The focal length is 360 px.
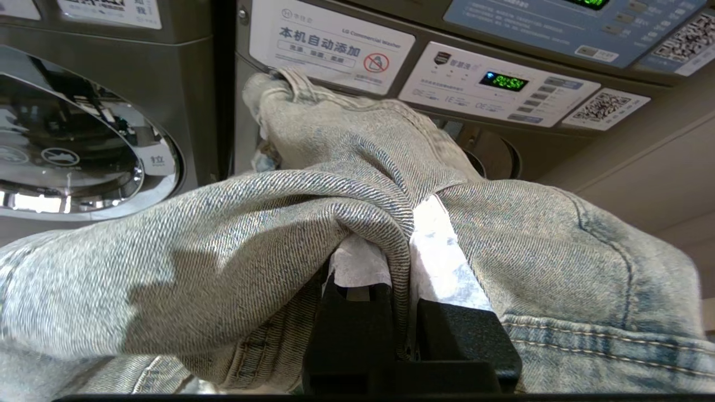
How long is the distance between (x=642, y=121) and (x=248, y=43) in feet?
2.206

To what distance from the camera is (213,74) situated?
21.65 inches

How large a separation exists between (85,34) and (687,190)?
45.92 inches

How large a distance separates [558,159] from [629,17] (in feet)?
1.127

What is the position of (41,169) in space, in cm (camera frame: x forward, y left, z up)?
(67.8, 59.9, 6.3)

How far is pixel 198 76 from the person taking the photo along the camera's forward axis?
536 millimetres

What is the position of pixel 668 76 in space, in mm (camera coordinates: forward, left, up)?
(538, -459, 189)

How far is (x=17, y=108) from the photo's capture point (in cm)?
54.6

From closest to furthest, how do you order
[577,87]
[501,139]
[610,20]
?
[610,20]
[577,87]
[501,139]

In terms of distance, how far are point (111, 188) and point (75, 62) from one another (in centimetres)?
34.0

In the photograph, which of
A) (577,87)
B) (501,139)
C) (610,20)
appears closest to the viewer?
(610,20)

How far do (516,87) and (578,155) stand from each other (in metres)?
0.314

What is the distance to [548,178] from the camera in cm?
80.6

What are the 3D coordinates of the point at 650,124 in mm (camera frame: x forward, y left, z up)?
(647, -519, 141)

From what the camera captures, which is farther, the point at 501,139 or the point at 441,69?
the point at 501,139

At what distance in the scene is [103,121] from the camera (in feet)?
1.895

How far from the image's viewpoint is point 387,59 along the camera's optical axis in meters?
0.469

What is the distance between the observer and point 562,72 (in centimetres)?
50.4

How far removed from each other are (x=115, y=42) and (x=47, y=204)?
0.503 m

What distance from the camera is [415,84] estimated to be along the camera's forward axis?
19.97 inches

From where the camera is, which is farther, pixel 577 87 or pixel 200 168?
pixel 200 168

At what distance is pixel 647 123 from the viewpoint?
2.115 ft

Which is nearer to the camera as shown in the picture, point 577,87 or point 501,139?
point 577,87
